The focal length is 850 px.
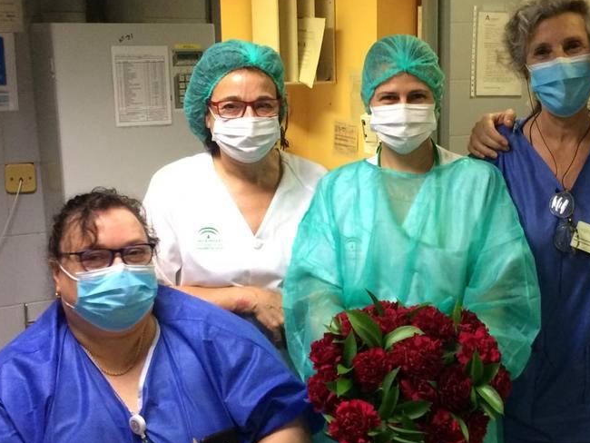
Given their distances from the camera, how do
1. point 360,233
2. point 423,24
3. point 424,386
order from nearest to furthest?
1. point 424,386
2. point 360,233
3. point 423,24

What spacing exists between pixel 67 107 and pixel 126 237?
1119mm

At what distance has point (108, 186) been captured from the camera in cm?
276

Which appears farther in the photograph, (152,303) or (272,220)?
(272,220)

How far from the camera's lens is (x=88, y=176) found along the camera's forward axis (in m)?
2.71

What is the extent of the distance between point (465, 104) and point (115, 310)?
234cm

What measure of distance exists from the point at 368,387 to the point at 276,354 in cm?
31

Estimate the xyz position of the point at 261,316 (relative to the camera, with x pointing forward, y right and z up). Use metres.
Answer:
(1.91, -0.07, -0.21)

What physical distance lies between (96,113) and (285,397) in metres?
1.36

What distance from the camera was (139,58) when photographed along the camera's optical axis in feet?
8.94

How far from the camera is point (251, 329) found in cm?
176

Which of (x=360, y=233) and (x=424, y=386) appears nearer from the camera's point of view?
(x=424, y=386)

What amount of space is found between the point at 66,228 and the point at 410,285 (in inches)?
26.9

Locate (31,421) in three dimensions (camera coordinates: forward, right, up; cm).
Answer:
(158, -47, -36)

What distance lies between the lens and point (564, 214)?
1804mm

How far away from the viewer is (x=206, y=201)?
2.01 m

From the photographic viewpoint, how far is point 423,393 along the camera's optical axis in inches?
57.5

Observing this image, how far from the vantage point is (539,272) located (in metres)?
1.82

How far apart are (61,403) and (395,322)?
63cm

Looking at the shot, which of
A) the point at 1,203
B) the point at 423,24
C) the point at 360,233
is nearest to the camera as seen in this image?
the point at 360,233

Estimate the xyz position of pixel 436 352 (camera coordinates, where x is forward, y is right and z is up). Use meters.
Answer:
(1.47, 0.25, -0.23)

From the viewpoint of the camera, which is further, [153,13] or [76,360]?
[153,13]

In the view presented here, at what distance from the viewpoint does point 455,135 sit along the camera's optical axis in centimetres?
357
